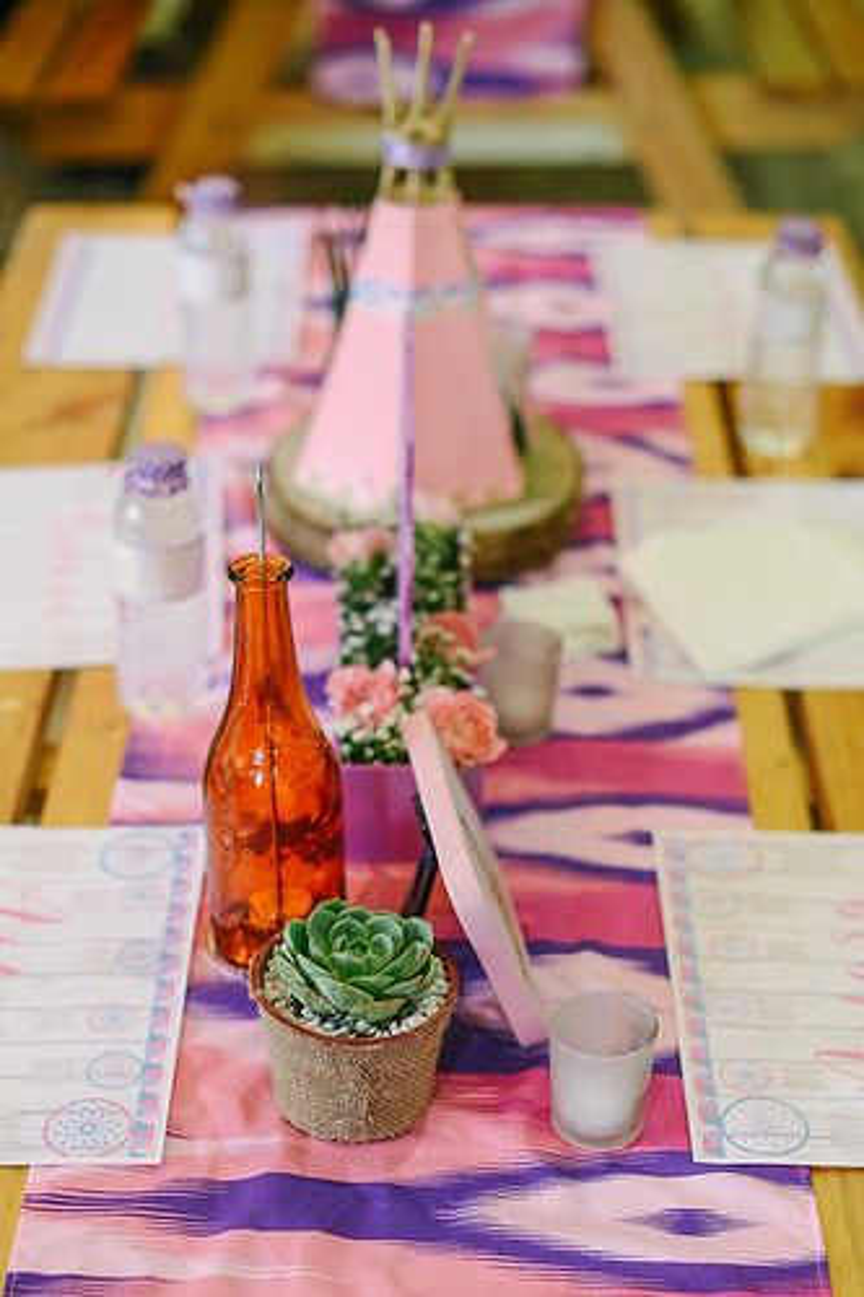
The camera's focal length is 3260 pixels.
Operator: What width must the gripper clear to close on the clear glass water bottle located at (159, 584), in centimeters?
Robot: about 5 centimeters
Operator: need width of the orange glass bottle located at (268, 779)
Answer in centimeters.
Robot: about 7 centimeters
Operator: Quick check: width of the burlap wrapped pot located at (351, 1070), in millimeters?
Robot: about 82 millimeters
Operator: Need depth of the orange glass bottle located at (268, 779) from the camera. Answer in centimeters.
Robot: about 171 centimeters
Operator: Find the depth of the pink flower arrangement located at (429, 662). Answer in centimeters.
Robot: about 184 centimeters
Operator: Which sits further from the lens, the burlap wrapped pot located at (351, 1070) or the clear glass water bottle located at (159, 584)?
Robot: the clear glass water bottle
